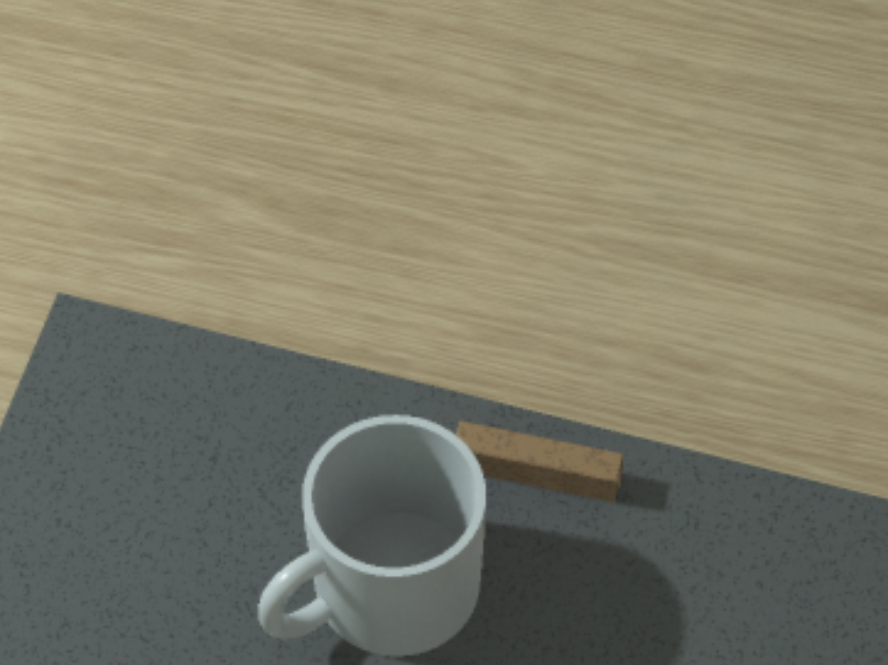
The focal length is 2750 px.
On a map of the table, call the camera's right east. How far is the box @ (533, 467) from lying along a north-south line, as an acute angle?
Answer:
76°
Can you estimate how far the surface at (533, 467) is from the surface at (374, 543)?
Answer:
75 mm
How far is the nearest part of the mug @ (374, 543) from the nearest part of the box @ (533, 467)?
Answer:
23 mm
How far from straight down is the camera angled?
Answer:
32°
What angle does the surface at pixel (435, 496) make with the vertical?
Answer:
2°
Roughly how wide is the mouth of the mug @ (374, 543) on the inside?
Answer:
65 mm
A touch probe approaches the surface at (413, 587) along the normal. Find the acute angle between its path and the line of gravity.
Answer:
90°
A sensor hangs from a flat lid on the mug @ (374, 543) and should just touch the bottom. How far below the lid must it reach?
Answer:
73 mm
